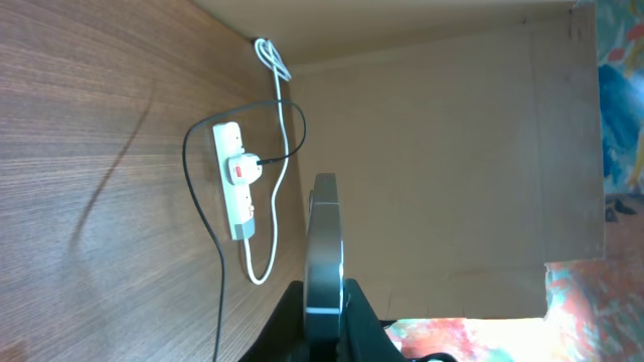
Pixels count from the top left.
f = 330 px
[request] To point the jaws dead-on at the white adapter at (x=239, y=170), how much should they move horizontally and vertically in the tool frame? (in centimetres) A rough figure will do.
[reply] 13 centimetres to the left, then 14 centimetres down.
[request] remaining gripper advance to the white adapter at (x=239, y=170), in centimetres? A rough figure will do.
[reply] About 41 centimetres.
